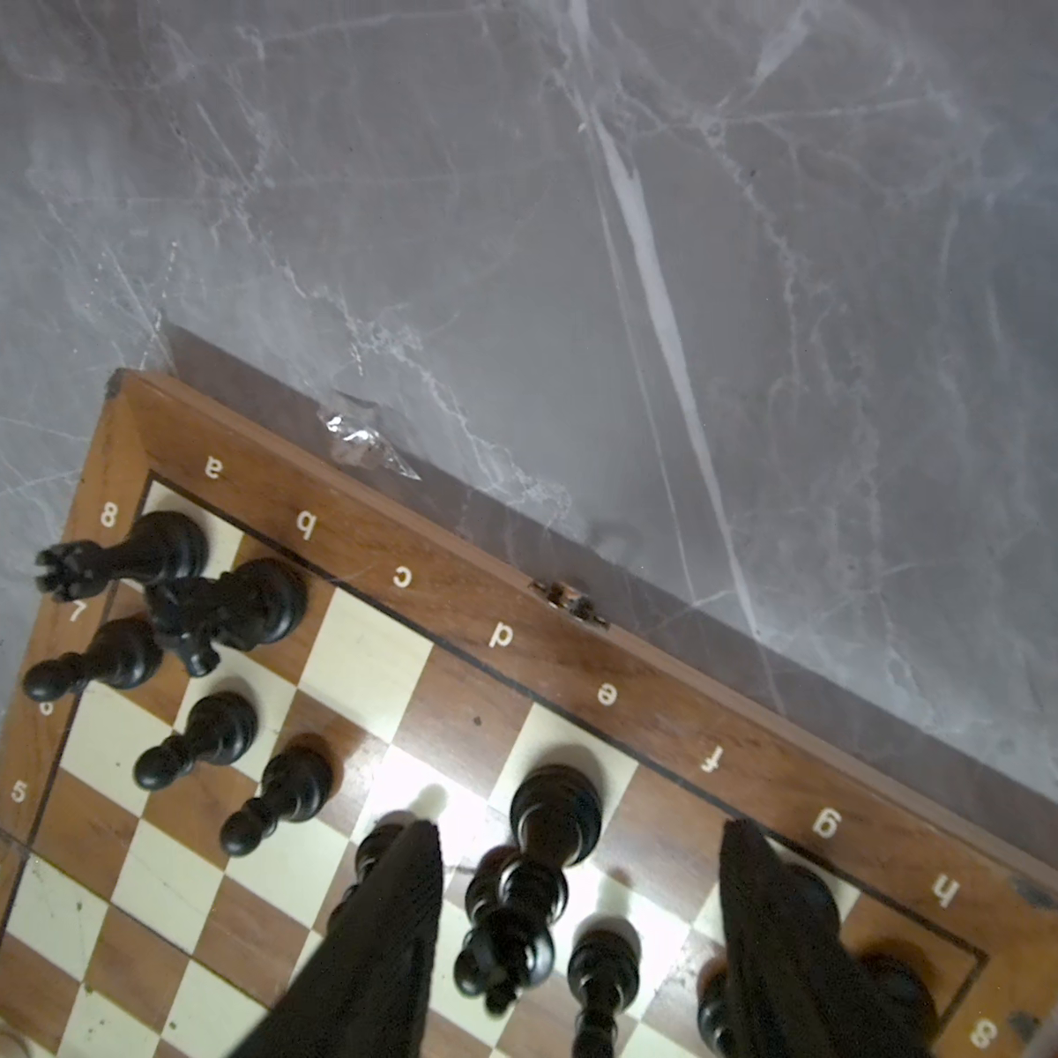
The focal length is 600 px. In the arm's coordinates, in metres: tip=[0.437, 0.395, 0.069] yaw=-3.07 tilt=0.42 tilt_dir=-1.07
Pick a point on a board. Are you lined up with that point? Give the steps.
Board: at (485, 631)
Spot straight below the gripper: (602, 746)
Gap right in the image ≈ -0.026 m
Gap up in the image ≈ 0.023 m
Image right, in the arm's axes = (cos(yaw), sin(yaw)) = (cos(-3.07), sin(-3.07)) = (-0.997, -0.072)
Image up, in the arm's axes = (-sin(yaw), cos(yaw)) = (0.072, -0.997)
Move = gap right × image right + gap up × image up = -0.026 × (-0.997, -0.072) + 0.023 × (0.072, -0.997) = (0.028, -0.021) m
Target = tip + move = (0.437, 0.395) + (0.028, -0.021) = (0.465, 0.374) m
Length of the move = √(0.028² + (-0.021)²) = 0.035 m
Lined up (within 0.02 m)? 0.035 ≥ 0.02, so no
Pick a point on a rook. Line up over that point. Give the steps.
Rook: at (137, 554)
Spot straight below the gripper: (602, 746)
Gap right in the image ≈ -0.096 m
Gap up in the image ≈ 0.039 m
Image right, in the arm's axes = (cos(yaw), sin(yaw)) = (cos(-3.07), sin(-3.07)) = (-0.997, -0.072)
Image up, in the arm's axes = (-sin(yaw), cos(yaw)) = (0.072, -0.997)
Move = gap right × image right + gap up × image up = -0.096 × (-0.997, -0.072) + 0.039 × (0.072, -0.997) = (0.099, -0.032) m
Target = tip + move = (0.437, 0.395) + (0.099, -0.032) = (0.536, 0.363) m
Length of the move = √(0.099² + (-0.032)²) = 0.104 m
Lined up before moving (within 0.02 m)? 0.104 ≥ 0.02, so no
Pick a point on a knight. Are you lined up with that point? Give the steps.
Knight: at (238, 600)
Spot straight below the gripper: (602, 746)
Gap right in the image ≈ -0.073 m
Gap up in the image ≈ 0.030 m
Image right, in the arm's axes = (cos(yaw), sin(yaw)) = (cos(-3.07), sin(-3.07)) = (-0.997, -0.072)
Image up, in the arm's axes = (-sin(yaw), cos(yaw)) = (0.072, -0.997)
Move = gap right × image right + gap up × image up = -0.073 × (-0.997, -0.072) + 0.030 × (0.072, -0.997) = (0.075, -0.025) m
Target = tip + move = (0.437, 0.395) + (0.075, -0.025) = (0.512, 0.370) m
Length of the move = √(0.075² + (-0.025)²) = 0.079 m
Lined up (within 0.02 m)? 0.079 ≥ 0.02, so no
